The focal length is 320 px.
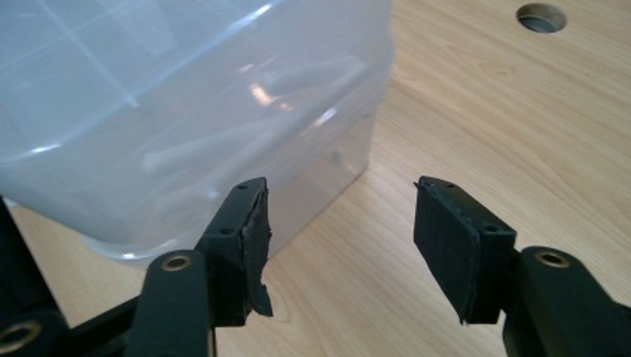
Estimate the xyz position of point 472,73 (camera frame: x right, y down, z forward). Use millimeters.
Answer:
(155, -103, 316)

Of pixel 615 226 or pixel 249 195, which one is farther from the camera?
pixel 615 226

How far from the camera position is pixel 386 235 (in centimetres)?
24.7

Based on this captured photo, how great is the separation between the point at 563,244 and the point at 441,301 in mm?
101

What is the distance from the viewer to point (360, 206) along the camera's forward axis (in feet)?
0.851

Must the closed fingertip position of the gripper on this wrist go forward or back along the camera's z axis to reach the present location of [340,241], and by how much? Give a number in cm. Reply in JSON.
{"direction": "forward", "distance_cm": 13.5}

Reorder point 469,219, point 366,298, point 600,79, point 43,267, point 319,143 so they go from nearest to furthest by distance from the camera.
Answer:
1. point 469,219
2. point 319,143
3. point 366,298
4. point 43,267
5. point 600,79

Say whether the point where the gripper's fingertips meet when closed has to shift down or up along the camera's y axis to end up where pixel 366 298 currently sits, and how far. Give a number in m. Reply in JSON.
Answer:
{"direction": "down", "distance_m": 0.078}

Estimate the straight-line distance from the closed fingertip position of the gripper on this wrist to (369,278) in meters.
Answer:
0.141

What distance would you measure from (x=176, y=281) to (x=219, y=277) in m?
0.012

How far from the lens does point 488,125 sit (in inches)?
11.26

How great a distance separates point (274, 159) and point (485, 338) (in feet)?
0.591

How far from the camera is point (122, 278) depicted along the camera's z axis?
0.246 metres

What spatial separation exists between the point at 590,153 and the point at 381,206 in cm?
18.0

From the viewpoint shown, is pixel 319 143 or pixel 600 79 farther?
pixel 600 79

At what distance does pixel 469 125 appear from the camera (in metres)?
0.288

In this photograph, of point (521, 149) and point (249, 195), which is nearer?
point (249, 195)

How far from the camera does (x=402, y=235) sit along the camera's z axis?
0.246m

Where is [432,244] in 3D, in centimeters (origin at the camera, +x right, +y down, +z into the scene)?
(3.4, 1.9, 9.2)

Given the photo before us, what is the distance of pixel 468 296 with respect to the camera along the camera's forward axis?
7.4cm

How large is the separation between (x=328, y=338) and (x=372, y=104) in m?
0.155

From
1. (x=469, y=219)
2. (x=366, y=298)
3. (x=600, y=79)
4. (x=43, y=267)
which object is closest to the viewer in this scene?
(x=469, y=219)

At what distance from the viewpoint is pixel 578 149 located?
26.8cm

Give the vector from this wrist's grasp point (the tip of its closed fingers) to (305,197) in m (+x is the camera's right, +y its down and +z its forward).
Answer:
(-0.015, 0.007, 0.120)

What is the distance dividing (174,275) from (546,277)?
71mm

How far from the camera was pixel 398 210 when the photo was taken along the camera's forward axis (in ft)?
0.838

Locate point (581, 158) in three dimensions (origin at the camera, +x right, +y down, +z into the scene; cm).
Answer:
(21.9, -1.6, 26.4)
